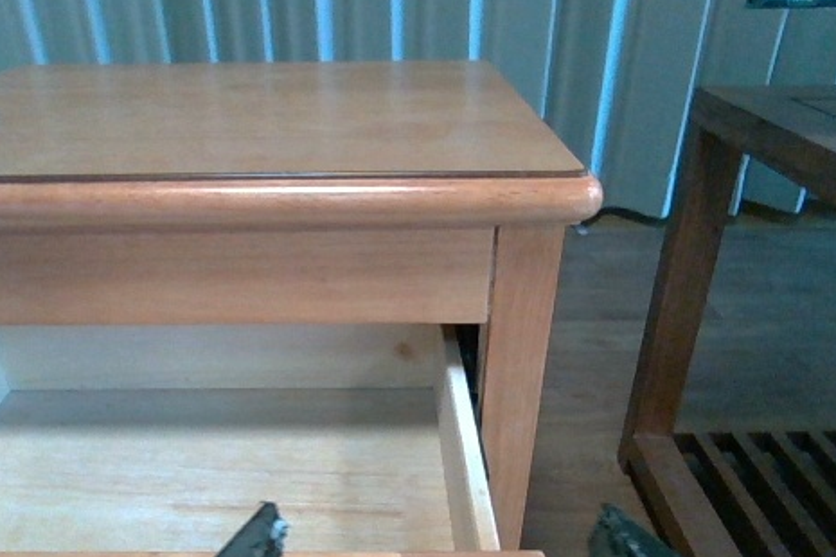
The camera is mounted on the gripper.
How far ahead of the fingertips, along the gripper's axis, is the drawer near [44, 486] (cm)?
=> 28.4
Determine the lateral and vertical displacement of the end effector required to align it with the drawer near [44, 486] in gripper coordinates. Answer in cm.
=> left: 21.9; down: 23.3
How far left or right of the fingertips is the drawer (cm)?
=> left: 21.9
